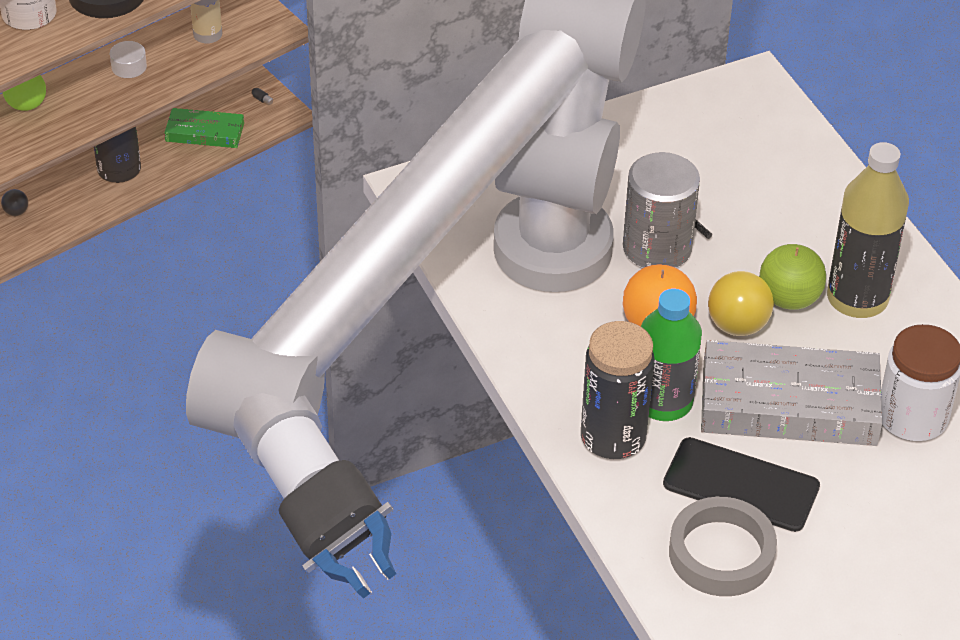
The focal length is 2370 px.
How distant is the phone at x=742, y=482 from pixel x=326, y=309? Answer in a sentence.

I get 1.4 ft.

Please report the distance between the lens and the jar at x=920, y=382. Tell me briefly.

About 7.5 ft from the camera.

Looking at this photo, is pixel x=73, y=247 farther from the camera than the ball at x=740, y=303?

yes

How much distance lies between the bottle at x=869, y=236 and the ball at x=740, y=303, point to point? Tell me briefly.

0.5 ft or so.

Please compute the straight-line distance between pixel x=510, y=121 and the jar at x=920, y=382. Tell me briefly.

Roughly 1.5 ft in a straight line.

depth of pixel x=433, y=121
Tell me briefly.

Looks like 9.0 ft.

